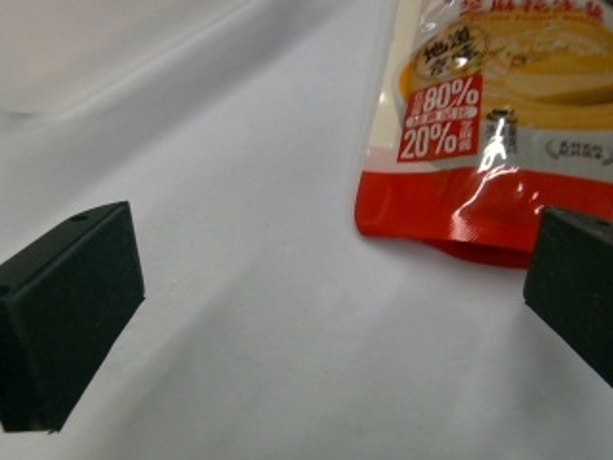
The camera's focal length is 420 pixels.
> Which is nearer in depth, the point at (232,152) or the point at (497,367)? Use a full sentence.
Comparing the point at (232,152) with the point at (497,367), the nearer to the camera is the point at (497,367).
> Looking at this photo, what's the depth of the point at (497,252)? Use a full sentence.
Along the camera's viewing axis, the point at (497,252) is 114 millimeters out.
> Work out how far the point at (385,265) is from the camera's viewpoint. Use a full sentence.
Measured from the camera, the point at (385,265) is 122 millimeters away.
> In this picture, how far from the camera is the point at (188,407)? Tell me briefly.
The point at (188,407) is at a depth of 110 millimeters.
